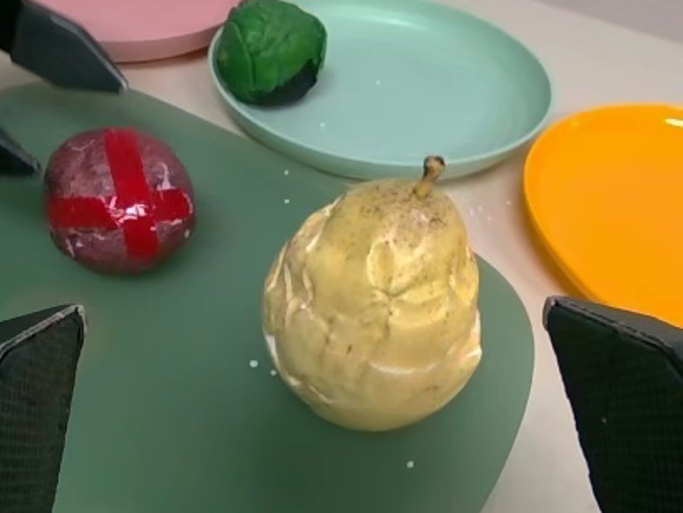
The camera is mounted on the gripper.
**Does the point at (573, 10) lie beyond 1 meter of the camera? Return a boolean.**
false

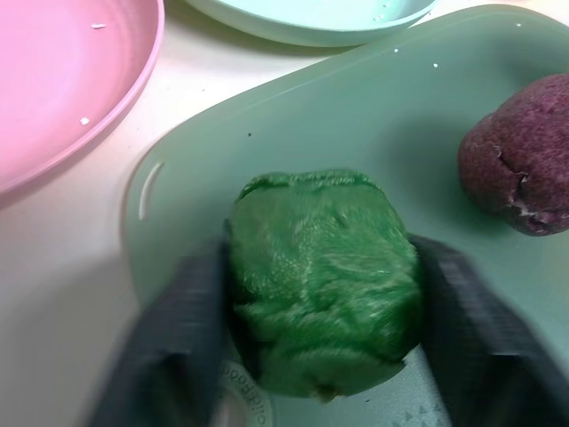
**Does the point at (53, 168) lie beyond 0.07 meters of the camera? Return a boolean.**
true

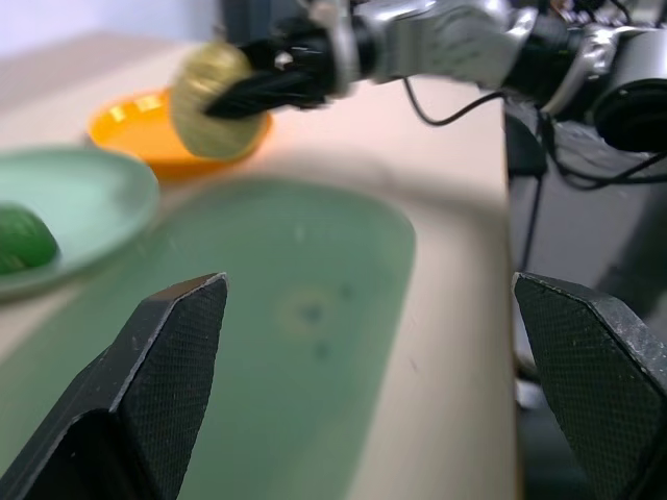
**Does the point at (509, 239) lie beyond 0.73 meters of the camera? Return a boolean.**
false

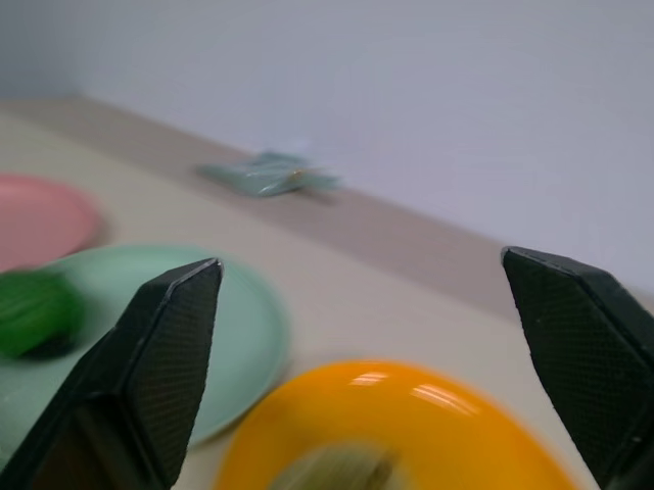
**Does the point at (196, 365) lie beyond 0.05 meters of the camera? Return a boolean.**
true

